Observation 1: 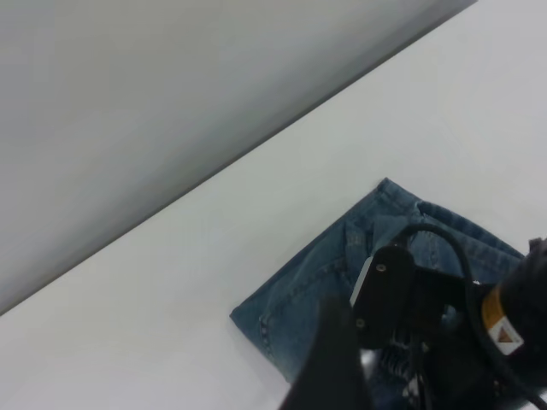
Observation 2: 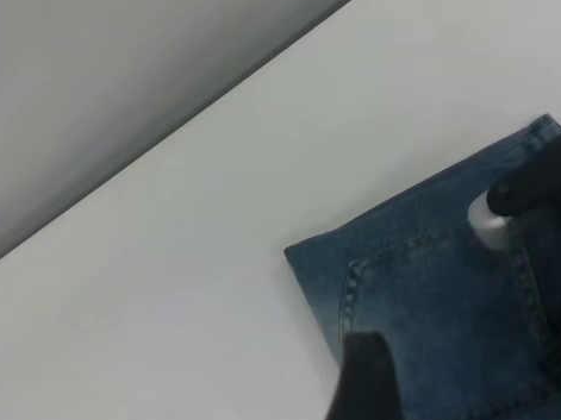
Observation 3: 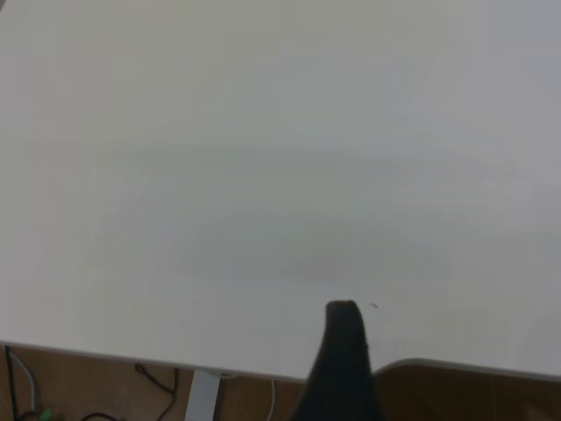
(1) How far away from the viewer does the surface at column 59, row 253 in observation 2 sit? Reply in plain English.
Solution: 50.4 centimeters from the camera.
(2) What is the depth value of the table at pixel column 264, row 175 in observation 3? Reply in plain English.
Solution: About 43.9 centimeters.
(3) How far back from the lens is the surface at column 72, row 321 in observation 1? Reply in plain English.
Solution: Roughly 53.5 centimeters from the viewpoint.
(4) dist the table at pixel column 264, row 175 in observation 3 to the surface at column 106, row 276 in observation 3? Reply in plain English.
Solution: It's about 14.5 centimeters.
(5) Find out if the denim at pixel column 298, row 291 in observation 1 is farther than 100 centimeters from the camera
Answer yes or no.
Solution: No
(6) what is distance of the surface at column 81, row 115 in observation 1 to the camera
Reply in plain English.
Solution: Its depth is about 47.1 centimeters.
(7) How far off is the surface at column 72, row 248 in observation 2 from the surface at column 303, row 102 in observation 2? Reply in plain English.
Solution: They're about 18.9 centimeters apart.
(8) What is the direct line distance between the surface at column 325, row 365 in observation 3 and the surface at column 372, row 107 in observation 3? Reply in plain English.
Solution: I'd say 37.8 centimeters.
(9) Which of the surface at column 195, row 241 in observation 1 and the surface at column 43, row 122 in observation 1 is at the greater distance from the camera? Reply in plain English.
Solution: The surface at column 195, row 241 in observation 1.
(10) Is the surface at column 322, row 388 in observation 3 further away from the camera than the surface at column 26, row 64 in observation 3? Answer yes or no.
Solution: No
